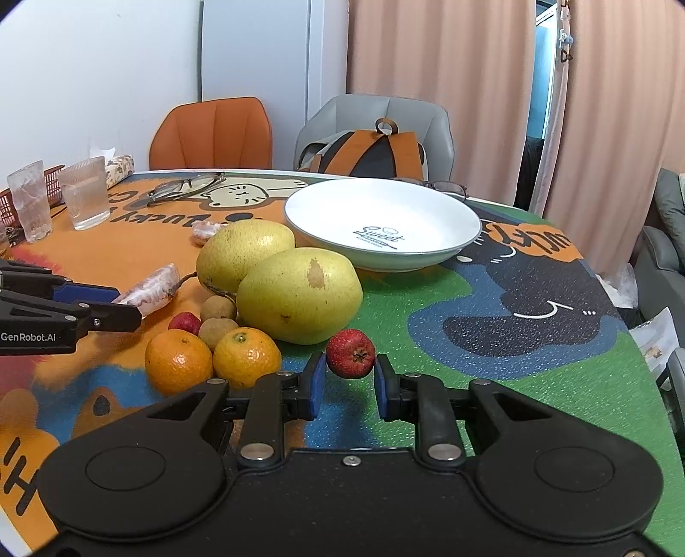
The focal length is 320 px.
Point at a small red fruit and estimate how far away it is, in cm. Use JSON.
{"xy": [350, 352], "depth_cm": 13.9}
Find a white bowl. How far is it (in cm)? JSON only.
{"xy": [386, 225], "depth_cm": 36.0}
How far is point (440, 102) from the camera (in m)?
1.29
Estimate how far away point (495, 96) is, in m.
1.20
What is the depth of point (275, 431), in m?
0.07
